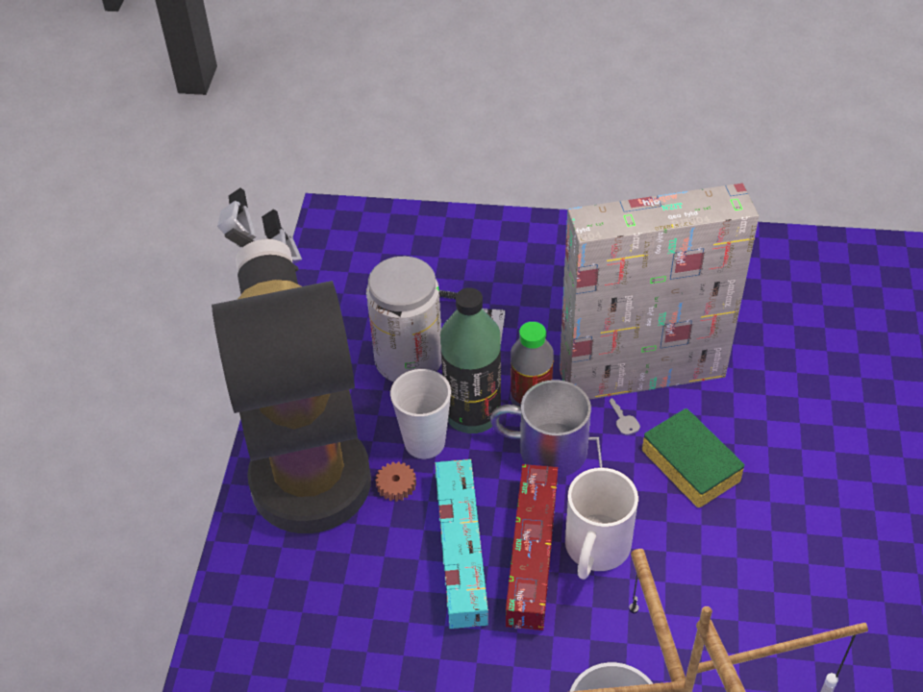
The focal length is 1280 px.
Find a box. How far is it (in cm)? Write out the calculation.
Pixel: (654, 289)
Opposite edges: (563, 306), (745, 279)
Size in pixels = √((745 − 563)² + (306 − 279)²) = 184 px
Actual size ≈ 21.0 cm
Distance = focal length × actual size / size in pixels = 1280 × 21.0 / 184 = 146.1 cm
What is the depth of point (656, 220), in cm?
138.9
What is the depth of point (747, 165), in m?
3.010
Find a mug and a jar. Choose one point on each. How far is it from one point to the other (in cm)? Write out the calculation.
Mug: at (601, 506), depth ≈ 146.2 cm
Jar: at (404, 316), depth ≈ 150.8 cm
Difference across the image ≈ 31.4 cm
Depth difference = 150.8 − 146.2 = 4.6 cm
Distance = √(difference across the image² + depth difference²) = √(31.4² + 4.6²) = 31.7 cm
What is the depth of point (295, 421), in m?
1.327
